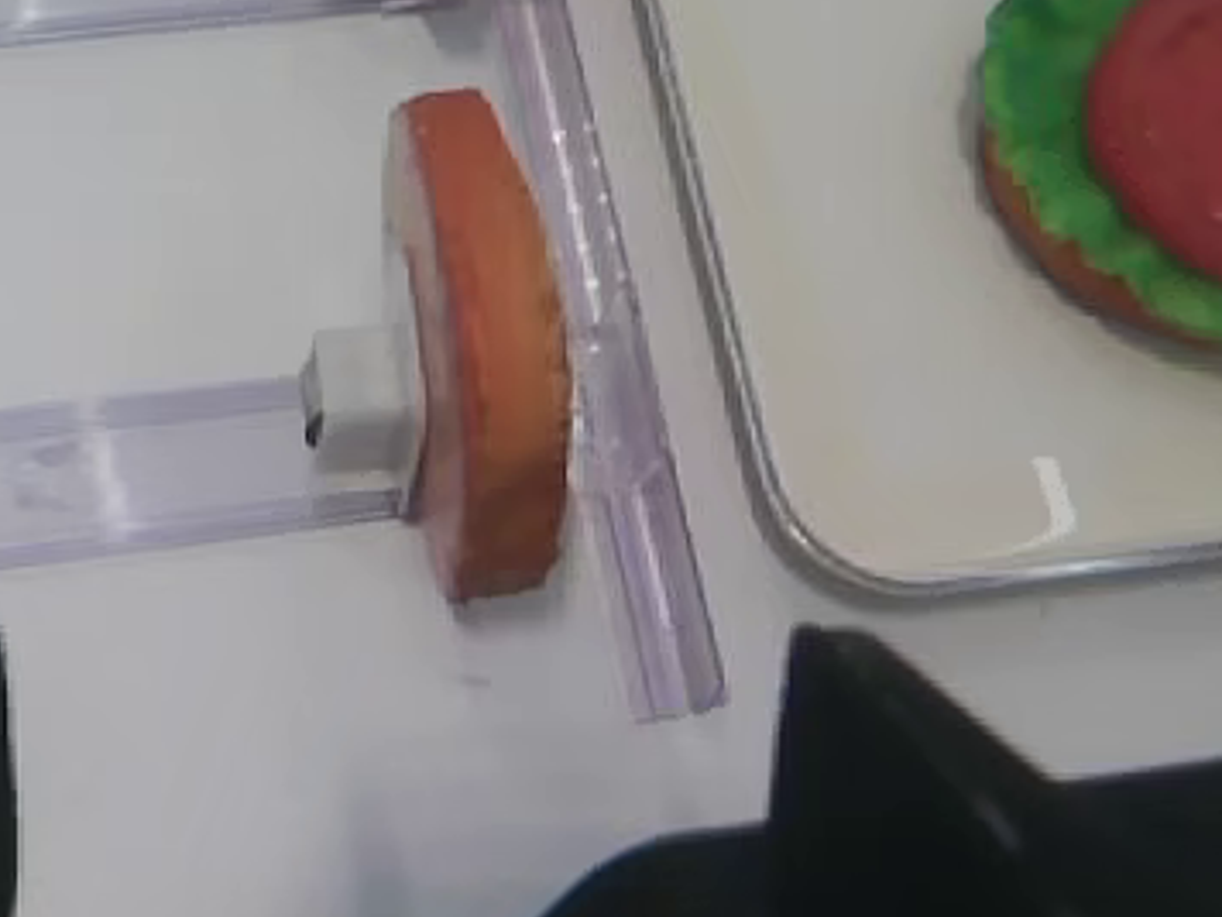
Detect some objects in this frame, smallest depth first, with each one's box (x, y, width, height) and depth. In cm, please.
1. orange toy bun slice: [384, 89, 186, 512]; 28.0 cm
2. brown toy patty: [978, 131, 237, 216]; 38.0 cm

